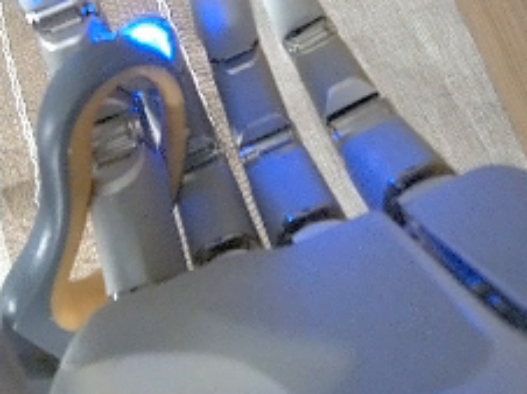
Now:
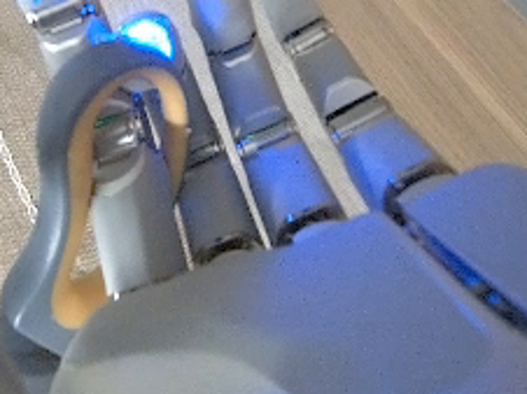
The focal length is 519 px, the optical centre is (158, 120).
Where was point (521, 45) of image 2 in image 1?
out of view
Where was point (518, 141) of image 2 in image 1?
out of view
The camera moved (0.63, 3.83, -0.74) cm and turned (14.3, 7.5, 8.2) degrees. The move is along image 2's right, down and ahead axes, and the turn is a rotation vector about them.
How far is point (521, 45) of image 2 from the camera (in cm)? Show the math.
Same point in image 1: out of view, so can't triangulate
Depth by eye ≈ 32.7 cm
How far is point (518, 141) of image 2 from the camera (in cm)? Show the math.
Same point in image 1: out of view, so can't triangulate
Depth by eye ≈ 37.2 cm
